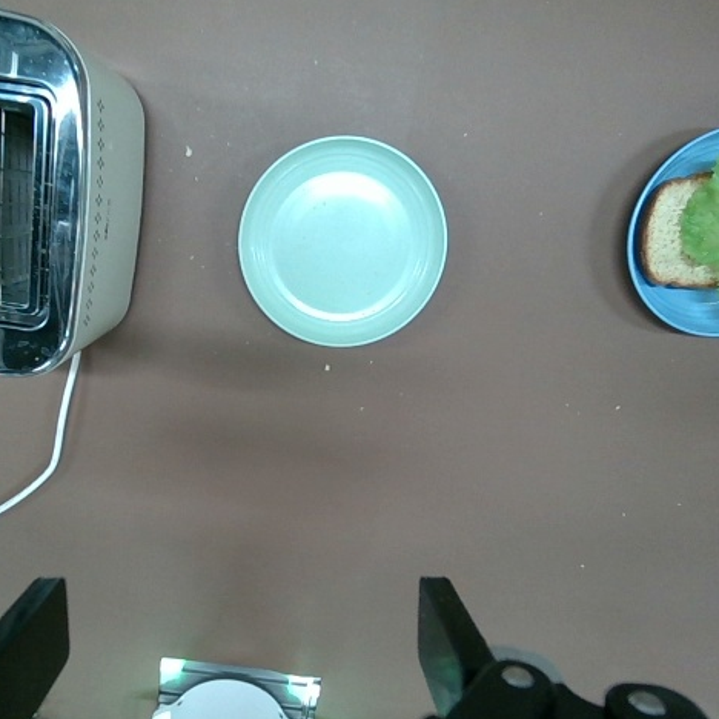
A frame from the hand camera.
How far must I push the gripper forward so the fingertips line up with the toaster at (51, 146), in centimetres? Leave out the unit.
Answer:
25.2
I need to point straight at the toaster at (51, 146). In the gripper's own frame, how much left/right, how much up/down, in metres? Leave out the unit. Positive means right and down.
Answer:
(-0.147, -0.188)
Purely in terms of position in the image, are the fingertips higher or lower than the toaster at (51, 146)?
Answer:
lower
